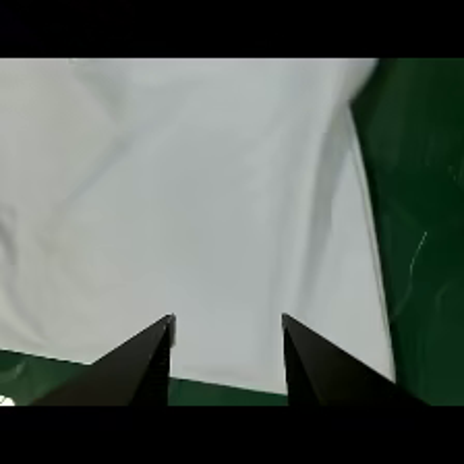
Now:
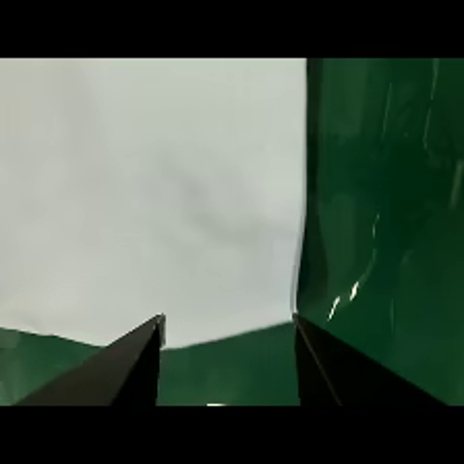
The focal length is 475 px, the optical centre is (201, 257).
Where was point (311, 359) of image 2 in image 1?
on the gripper
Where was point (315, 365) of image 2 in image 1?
on the gripper
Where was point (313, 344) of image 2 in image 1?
on the gripper
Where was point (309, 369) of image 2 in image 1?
on the gripper
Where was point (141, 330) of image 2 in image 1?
on the gripper
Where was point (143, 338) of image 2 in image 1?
on the gripper
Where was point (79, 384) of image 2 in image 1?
on the gripper
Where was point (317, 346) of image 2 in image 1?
on the gripper
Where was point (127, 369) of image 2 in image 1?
on the gripper
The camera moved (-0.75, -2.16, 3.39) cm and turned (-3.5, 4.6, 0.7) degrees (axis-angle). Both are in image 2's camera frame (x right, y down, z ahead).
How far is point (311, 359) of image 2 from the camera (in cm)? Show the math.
Match in image 1: it moves with the camera, so can't triangulate
Estimated depth ≈ 14.8 cm
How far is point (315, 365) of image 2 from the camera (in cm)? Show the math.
Match in image 1: it moves with the camera, so can't triangulate
Estimated depth ≈ 14.3 cm
